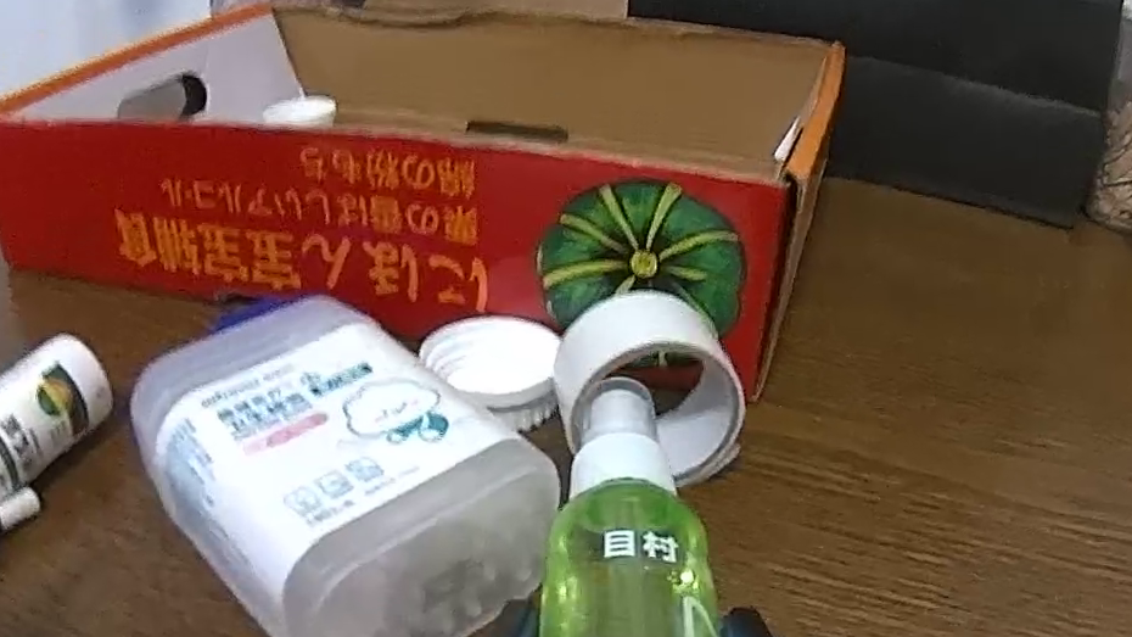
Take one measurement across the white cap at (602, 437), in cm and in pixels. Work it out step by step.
Real size ≈ 1.9 cm
Opposite edges: (573, 439), (657, 434)
Size in the image = sqrt((657 - 573)^2 + (439 - 434)^2) = 84 px
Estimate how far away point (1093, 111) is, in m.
0.400
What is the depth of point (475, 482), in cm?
17.1
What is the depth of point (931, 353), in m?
0.309
